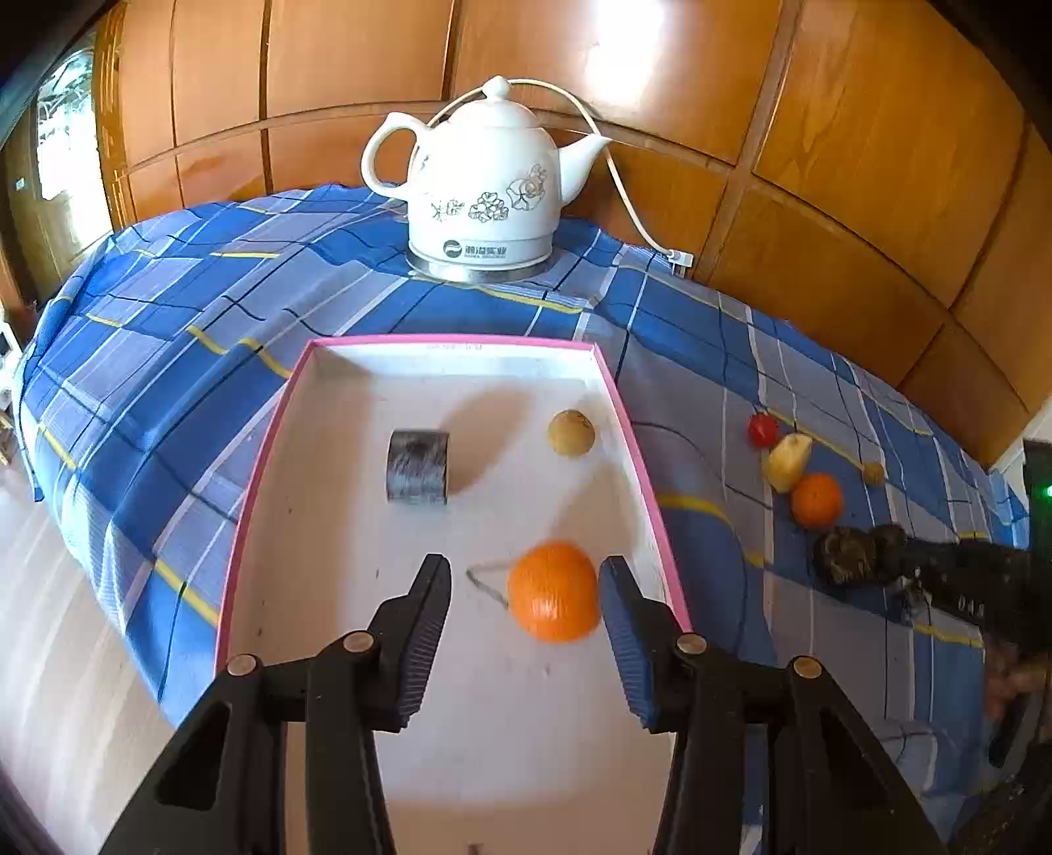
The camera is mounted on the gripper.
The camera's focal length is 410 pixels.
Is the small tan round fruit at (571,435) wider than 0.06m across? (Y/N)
N
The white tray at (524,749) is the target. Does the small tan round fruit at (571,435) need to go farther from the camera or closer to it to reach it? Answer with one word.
closer
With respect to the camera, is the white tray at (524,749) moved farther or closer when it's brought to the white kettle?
farther
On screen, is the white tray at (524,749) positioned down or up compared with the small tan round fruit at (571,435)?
down
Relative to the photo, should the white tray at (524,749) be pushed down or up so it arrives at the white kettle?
up
